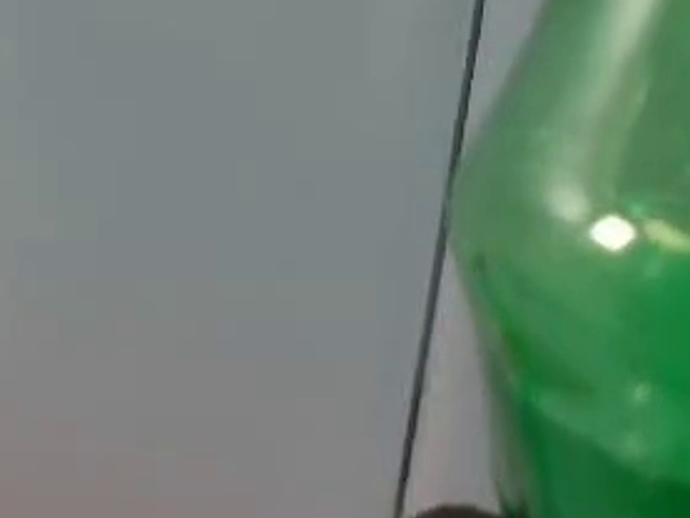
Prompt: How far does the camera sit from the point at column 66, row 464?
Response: 570 millimeters

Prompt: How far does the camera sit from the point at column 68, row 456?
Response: 569 millimeters

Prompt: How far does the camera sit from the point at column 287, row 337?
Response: 523 millimeters

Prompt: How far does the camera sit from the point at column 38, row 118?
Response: 527 millimeters

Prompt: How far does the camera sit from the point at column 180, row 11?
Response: 498 millimeters

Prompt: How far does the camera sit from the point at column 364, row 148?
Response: 493 millimeters

